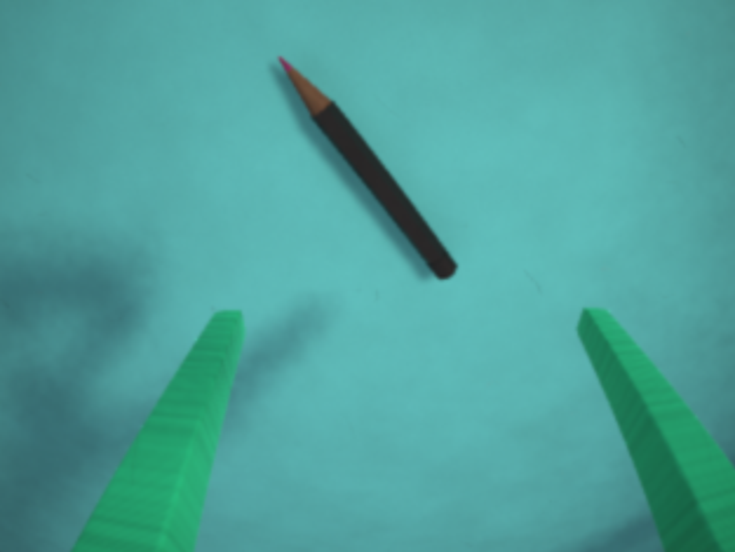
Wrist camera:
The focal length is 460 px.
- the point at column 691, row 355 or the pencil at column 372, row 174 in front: The pencil at column 372, row 174.
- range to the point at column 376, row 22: 0.12 meters.
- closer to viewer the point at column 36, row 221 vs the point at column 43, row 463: The point at column 36, row 221.
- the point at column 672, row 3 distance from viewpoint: 0.11 meters.
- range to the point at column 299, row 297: 0.17 meters.
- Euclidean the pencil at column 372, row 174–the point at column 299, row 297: 0.06 meters.
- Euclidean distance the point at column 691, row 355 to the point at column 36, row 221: 0.31 meters.
